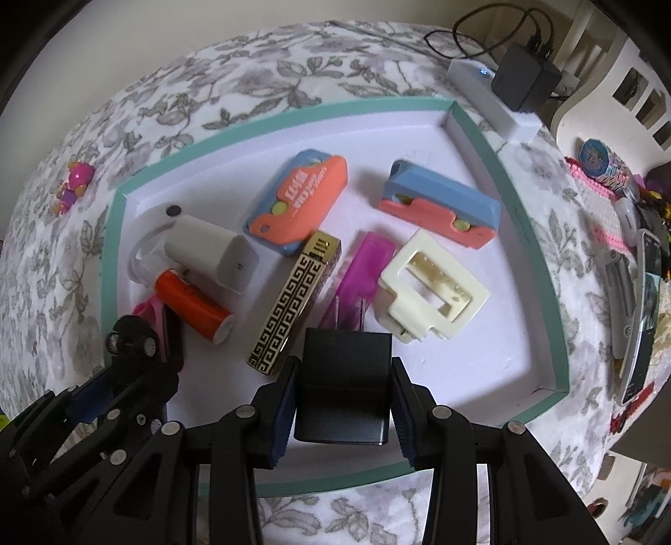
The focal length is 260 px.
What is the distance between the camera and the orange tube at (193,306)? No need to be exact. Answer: About 12 centimeters
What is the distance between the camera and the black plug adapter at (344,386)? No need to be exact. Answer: About 11 centimeters
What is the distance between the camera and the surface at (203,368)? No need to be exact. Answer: About 14 centimeters
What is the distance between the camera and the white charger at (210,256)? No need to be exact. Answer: About 11 centimeters
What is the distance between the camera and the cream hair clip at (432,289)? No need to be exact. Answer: About 14 centimeters
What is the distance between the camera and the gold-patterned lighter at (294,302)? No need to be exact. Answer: About 13 centimeters
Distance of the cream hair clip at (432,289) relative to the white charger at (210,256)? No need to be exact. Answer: About 12 centimeters
